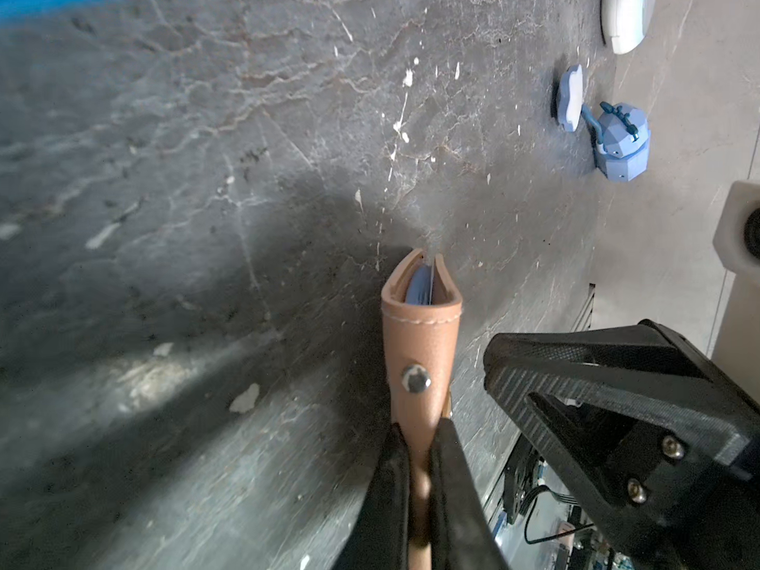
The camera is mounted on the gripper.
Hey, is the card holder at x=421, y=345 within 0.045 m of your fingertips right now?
Yes.
